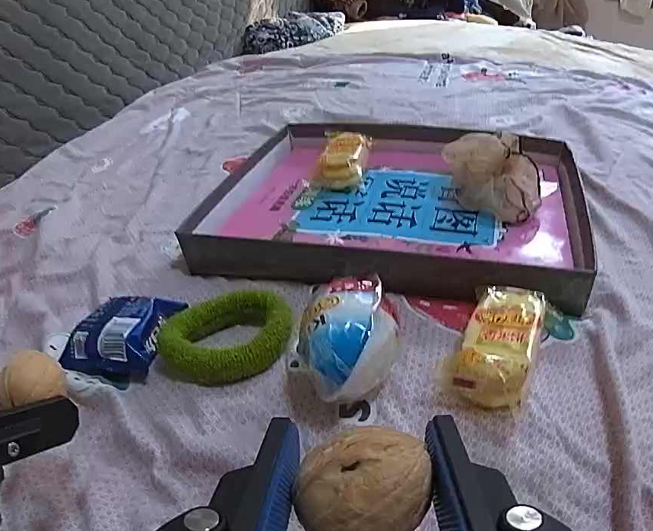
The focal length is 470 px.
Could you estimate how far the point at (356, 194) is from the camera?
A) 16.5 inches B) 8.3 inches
A
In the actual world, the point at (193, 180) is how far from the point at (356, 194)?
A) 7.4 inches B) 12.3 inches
A
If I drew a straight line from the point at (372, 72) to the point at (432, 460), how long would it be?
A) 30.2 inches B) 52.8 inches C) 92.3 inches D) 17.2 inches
A
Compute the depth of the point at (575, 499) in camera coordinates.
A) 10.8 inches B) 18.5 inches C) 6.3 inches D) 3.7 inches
C
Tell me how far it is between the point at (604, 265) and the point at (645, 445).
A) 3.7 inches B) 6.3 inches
B
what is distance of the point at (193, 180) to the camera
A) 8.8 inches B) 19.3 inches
B
